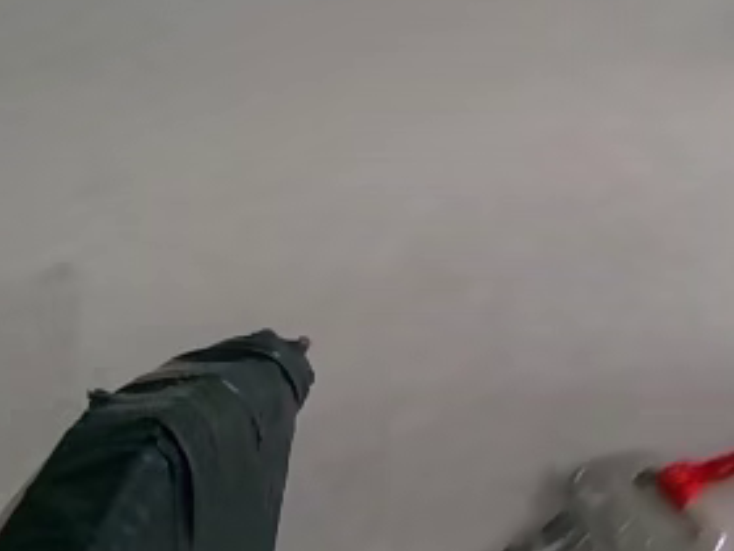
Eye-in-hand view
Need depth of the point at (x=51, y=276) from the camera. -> 20.8 centimeters
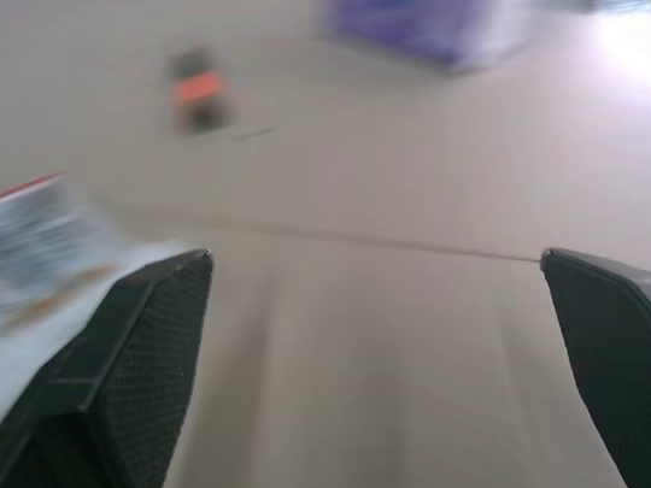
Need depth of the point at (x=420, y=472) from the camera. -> 11.4 centimeters
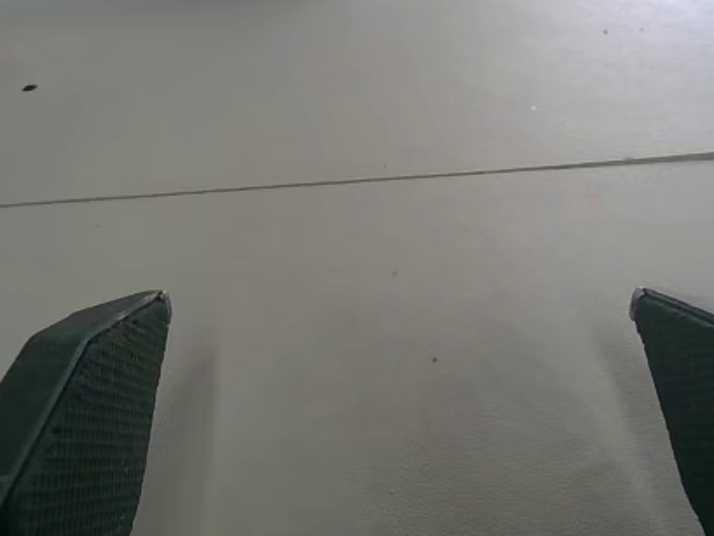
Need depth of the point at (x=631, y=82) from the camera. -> 21.1 centimeters
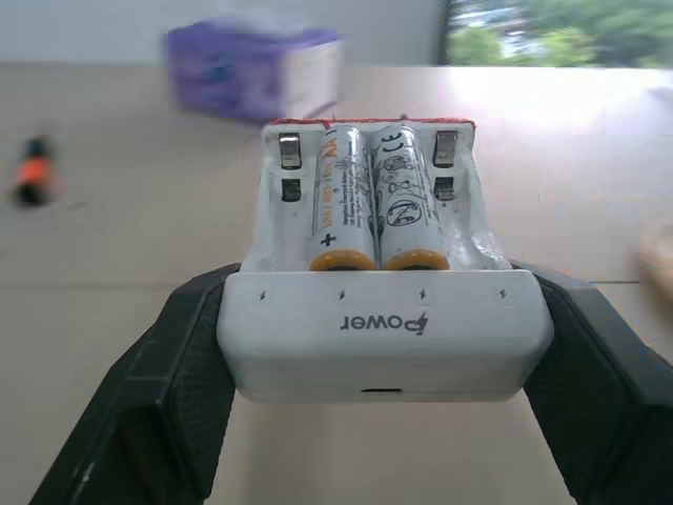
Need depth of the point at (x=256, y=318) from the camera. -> 7.1 centimeters
